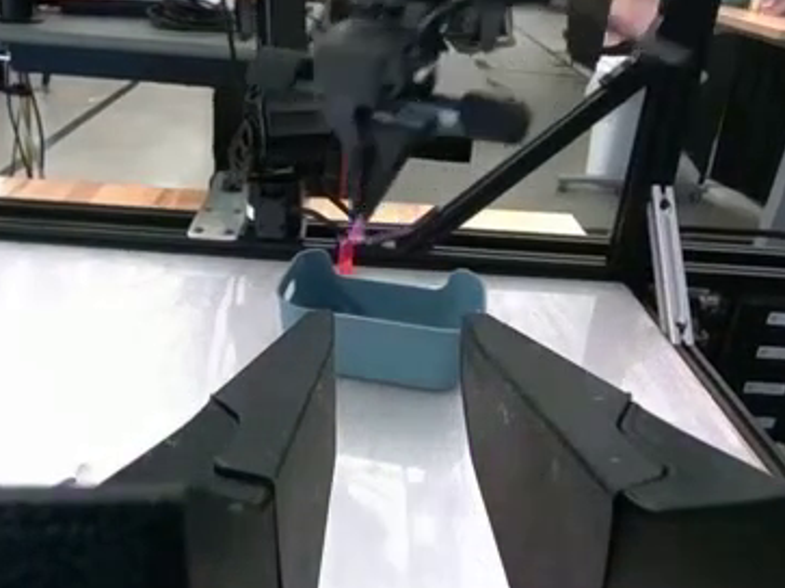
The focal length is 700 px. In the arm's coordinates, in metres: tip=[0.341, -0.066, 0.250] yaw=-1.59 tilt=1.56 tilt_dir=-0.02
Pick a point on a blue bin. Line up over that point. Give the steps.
Blue bin: at (390, 357)
Going straight down, the gripper lands: below the picture
Offset right in the picture ≈ 0.044 m
Offset up in the picture ≈ 0.341 m
Picture right, in the arm's axes = (cos(yaw), sin(yaw)) = (cos(-1.59), sin(-1.59)) = (-0.019, -1.000)
Picture up, in the arm's axes = (-sin(yaw), cos(yaw)) = (1.000, -0.019)
Move = offset right × picture right + offset up × picture up = 0.044 × (-0.019, -1.000) + 0.341 × (1.000, -0.019) = (0.340, -0.050) m
Target = tip + move = (0.341, -0.066) + (0.340, -0.050) = (0.681, -0.116) m
Distance to move = √(0.340² + (-0.050)²) = 0.344 m
Already lined up (within 0.02 m)? 0.344 ≥ 0.02, so no
